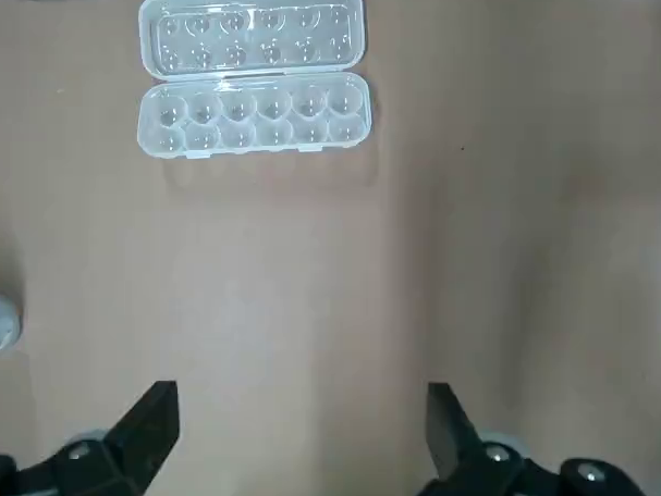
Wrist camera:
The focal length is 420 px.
**Please verify whether the lens is less than 0.8m from pixel (382, 94). (Y/N)**
Y

**What's the camera depth reading for pixel (400, 349)? Roughly is fine.**
0.63m

**Between pixel (400, 349) and pixel (424, 343), what's the distance? Roughly is fine.**
0.04m

**0.3m: is pixel (590, 296) farther than that from the camera? (Y/N)**
Y

**How far back from the lens is pixel (424, 343)? Roughly is fine.**
0.63m

**What's the depth to pixel (143, 58)? Roughly is fine.**
0.57m

**what depth is pixel (524, 259) at
Roughly is fine.**
0.62m

